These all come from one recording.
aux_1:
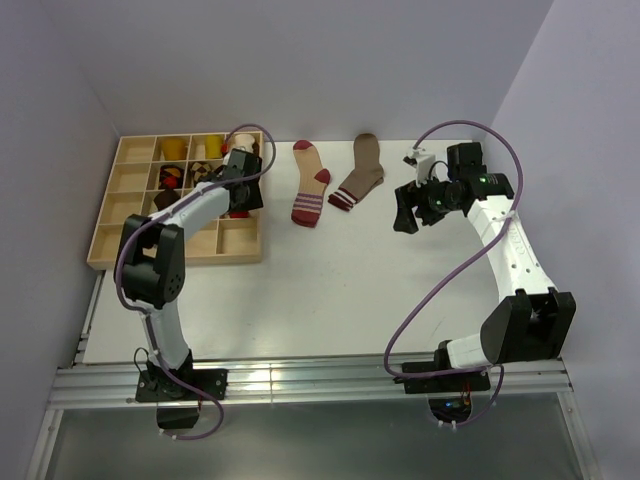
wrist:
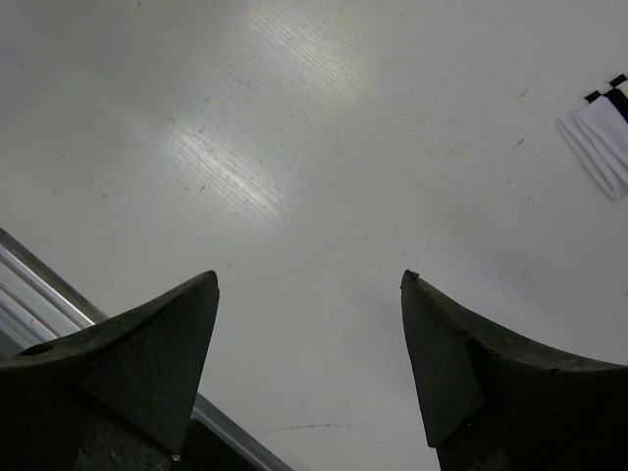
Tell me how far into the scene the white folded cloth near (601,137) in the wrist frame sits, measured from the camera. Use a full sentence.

The white folded cloth near (601,137) in the wrist frame appears at a camera distance of 276 mm.

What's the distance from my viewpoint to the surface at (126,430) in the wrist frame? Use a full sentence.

The surface at (126,430) in the wrist frame lies at roughly 82 mm from the camera.

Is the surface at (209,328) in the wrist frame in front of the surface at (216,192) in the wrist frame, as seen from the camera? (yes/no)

Yes

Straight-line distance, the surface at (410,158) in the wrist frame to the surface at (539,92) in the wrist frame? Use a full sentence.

As the crow flies, the surface at (410,158) in the wrist frame to the surface at (539,92) in the wrist frame is 104 mm.

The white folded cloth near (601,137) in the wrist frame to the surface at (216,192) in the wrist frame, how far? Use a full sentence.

The surface at (216,192) in the wrist frame lies at a distance from the white folded cloth near (601,137) in the wrist frame of about 311 mm.

